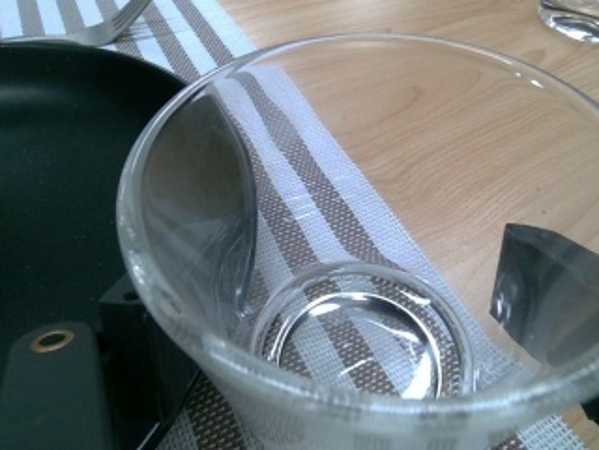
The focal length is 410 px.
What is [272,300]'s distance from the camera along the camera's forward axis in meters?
0.124

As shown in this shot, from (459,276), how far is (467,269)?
0.033 ft

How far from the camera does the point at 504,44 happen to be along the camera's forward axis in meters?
0.237

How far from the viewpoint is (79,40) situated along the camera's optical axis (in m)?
0.243

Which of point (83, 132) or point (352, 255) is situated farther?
point (83, 132)

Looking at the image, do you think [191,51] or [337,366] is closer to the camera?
[337,366]

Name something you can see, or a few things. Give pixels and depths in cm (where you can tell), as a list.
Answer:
- plate [14,205]: 15.7 cm
- glass [397,254]

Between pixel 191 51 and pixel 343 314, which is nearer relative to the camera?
pixel 343 314

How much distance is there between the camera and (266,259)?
134 mm

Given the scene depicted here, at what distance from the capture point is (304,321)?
0.120 metres

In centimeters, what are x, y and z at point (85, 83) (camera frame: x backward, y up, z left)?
(-18.3, 6.2, 9.3)

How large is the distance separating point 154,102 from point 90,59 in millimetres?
40

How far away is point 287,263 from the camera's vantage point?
5.32 inches

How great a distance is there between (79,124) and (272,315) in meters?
0.125

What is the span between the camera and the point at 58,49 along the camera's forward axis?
18.4cm

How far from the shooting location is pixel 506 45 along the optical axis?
9.29 inches

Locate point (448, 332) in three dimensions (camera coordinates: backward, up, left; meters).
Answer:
(-0.113, -0.031, -0.042)

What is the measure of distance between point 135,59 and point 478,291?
16.5 cm
